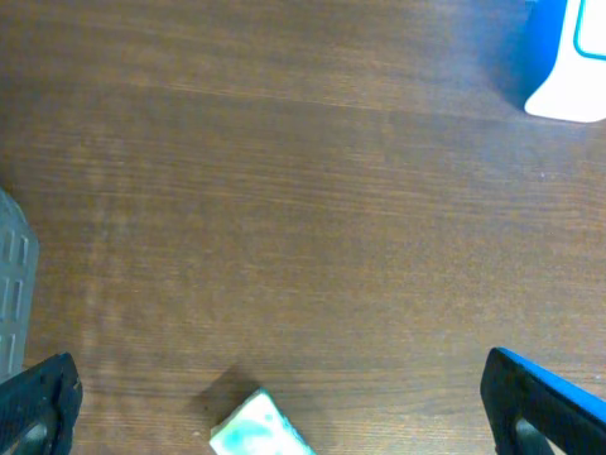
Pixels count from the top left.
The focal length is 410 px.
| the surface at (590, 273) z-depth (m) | 0.395 |
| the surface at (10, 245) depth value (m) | 0.272 |
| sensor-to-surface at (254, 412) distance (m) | 0.299 |
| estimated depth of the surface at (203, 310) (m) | 0.337 |
